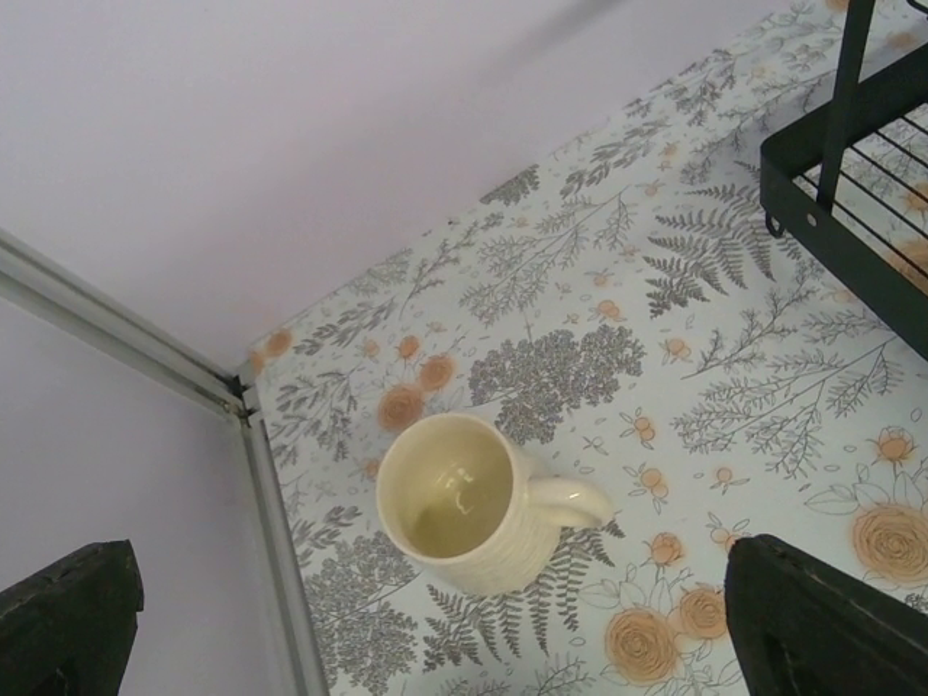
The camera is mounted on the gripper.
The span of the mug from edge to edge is 8.4cm.
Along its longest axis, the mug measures 12.0cm.
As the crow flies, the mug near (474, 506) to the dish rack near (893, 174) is 36.2cm.
